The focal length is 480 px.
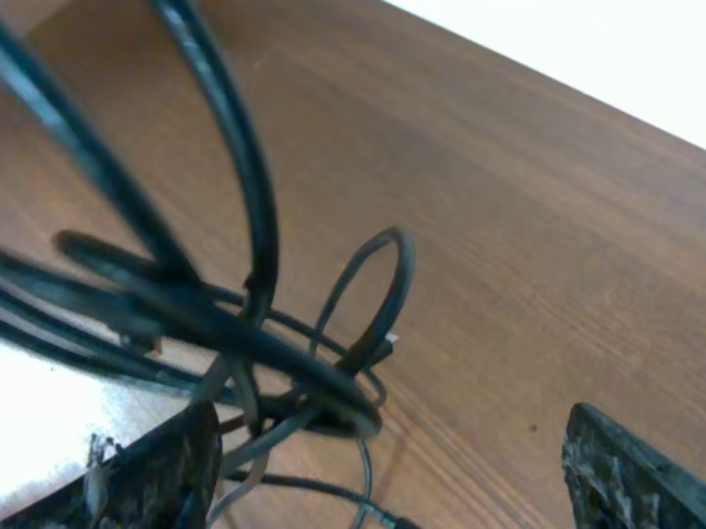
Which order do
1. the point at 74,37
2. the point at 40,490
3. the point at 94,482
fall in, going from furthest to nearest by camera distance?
the point at 74,37 → the point at 40,490 → the point at 94,482

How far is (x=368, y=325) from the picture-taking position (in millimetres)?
459

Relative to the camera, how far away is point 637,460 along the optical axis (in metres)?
0.067

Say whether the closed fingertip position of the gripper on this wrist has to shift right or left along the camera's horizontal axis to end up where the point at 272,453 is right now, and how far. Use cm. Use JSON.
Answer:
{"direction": "left", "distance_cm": 7.7}

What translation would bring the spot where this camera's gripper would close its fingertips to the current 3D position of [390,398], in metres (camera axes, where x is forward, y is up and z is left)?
(0.332, -0.086, -0.027)

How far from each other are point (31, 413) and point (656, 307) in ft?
1.996

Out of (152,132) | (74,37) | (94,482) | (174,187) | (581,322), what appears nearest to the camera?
(94,482)

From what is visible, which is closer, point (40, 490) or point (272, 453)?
point (272, 453)

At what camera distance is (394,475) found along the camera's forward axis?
1.308 ft

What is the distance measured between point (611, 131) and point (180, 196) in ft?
1.612

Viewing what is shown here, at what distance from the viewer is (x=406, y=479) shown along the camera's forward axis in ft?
1.298

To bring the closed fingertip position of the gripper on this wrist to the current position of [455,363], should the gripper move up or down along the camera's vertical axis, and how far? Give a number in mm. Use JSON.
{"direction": "down", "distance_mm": 55}

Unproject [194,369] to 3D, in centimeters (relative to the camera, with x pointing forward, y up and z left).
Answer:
(47.2, -10.1, 15.1)

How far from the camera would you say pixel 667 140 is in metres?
0.472

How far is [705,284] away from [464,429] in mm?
255

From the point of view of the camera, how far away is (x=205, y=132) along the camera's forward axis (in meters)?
0.614

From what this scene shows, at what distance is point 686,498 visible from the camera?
0.187 ft

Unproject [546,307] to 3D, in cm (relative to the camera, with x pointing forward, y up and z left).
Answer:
(42.9, -4.0, -17.9)

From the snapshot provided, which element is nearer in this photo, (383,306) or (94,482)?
(94,482)

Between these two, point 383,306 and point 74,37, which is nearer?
point 383,306

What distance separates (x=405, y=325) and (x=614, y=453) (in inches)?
14.97

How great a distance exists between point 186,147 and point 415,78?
11.69 inches

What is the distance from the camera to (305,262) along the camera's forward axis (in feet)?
1.655

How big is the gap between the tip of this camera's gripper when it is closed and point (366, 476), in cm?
34.1

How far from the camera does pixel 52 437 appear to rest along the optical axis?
483 millimetres

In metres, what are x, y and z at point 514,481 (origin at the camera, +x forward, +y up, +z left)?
(0.377, -0.176, -0.131)

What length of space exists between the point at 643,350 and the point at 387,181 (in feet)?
0.985
